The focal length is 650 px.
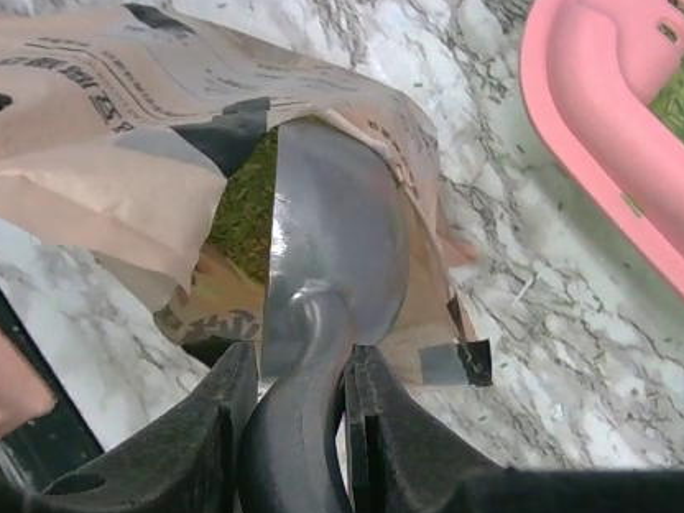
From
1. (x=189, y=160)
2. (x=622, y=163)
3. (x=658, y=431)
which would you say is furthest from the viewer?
(x=658, y=431)

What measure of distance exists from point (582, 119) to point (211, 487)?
27.3 cm

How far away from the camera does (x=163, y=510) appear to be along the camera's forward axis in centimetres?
6.0

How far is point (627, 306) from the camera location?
1.286 ft

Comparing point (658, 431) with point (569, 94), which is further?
point (658, 431)

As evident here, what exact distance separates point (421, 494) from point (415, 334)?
134mm

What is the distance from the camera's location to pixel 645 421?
0.393m

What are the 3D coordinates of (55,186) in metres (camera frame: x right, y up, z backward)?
(-0.069, 0.017, -0.154)

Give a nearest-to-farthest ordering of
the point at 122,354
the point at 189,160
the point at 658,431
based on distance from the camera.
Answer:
the point at 189,160, the point at 658,431, the point at 122,354

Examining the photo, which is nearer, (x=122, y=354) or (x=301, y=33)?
(x=301, y=33)

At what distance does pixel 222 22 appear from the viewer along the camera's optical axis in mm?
420

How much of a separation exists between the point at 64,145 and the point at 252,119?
0.054m

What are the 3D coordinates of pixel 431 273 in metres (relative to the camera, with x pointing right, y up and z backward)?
(0.027, -0.005, -0.196)

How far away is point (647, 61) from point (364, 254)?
20.8 cm

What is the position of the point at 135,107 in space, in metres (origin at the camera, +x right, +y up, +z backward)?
(-0.067, 0.048, -0.209)

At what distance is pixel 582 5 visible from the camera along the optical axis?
298 millimetres

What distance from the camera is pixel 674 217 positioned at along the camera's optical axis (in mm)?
291

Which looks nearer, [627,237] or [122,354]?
[627,237]

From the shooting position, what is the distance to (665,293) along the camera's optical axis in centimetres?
38.9

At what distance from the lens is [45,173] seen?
155mm

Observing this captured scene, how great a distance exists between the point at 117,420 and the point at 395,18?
324mm

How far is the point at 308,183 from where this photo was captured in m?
0.168

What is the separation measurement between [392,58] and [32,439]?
360mm
